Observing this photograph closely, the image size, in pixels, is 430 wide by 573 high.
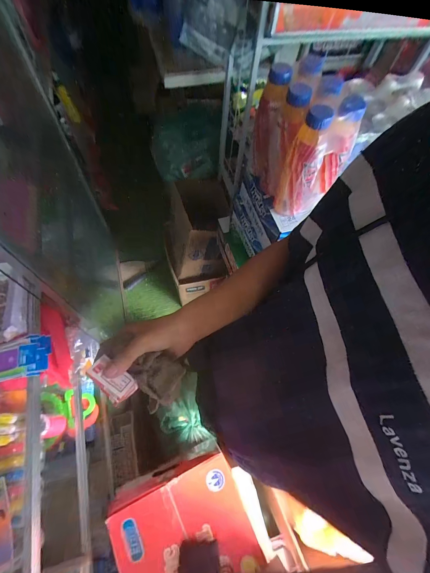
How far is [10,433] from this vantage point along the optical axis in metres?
0.57

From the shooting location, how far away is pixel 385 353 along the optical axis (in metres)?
0.20

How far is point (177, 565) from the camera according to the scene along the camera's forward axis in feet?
1.87

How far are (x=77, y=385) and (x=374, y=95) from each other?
98.8cm

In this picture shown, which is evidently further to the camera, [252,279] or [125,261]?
[125,261]

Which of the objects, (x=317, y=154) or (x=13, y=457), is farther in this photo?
(x=13, y=457)

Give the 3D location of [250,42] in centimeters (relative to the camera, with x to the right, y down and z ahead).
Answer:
(11.2, -76.4, 82.0)

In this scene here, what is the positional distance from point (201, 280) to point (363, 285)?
1102mm

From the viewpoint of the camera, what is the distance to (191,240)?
104.1 cm

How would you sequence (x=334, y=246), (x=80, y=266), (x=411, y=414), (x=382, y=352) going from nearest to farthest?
1. (x=411, y=414)
2. (x=382, y=352)
3. (x=334, y=246)
4. (x=80, y=266)

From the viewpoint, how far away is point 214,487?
0.64 meters

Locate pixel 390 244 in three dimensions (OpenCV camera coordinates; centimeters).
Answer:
(14.0, -3.4, 20.9)

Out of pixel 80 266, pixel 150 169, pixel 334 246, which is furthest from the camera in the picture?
pixel 80 266

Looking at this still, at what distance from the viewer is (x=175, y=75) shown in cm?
85.7

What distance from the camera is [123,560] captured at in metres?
0.56

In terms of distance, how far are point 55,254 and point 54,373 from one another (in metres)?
0.82

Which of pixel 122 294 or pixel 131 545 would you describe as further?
pixel 122 294

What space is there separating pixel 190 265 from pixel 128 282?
0.50 meters

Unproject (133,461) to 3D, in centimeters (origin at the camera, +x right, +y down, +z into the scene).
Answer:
(-31.6, 68.0, 101.5)

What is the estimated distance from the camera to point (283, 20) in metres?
0.59

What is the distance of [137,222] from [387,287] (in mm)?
1349

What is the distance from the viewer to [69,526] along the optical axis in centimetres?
67.1

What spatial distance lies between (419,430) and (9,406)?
2.612 ft
